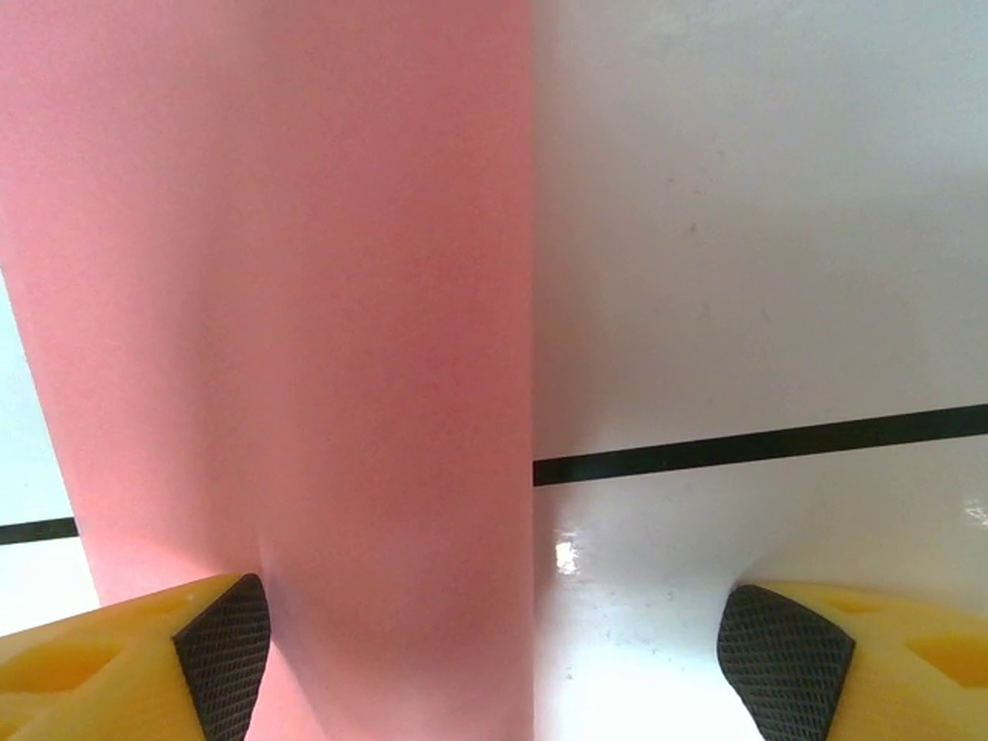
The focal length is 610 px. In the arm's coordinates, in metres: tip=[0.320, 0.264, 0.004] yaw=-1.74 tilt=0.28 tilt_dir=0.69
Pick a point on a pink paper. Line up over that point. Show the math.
Pink paper: at (266, 201)
Where the gripper would land: (507, 602)
Error right in the picture ≈ -0.029 m
Error up in the picture ≈ 0.059 m
Picture right, in the arm's axes = (cos(yaw), sin(yaw)) = (cos(-1.74), sin(-1.74)) = (-0.168, -0.986)
Picture up, in the arm's axes = (-sin(yaw), cos(yaw)) = (0.986, -0.168)
Move = error right × picture right + error up × picture up = -0.029 × (-0.168, -0.986) + 0.059 × (0.986, -0.168) = (0.063, 0.019) m
Goal = tip + move = (0.320, 0.264) + (0.063, 0.019) = (0.383, 0.283) m
Distance to move = √(0.063² + 0.019²) = 0.066 m
Lined up before the move (within 0.02 m)? 0.066 ≥ 0.02, so no
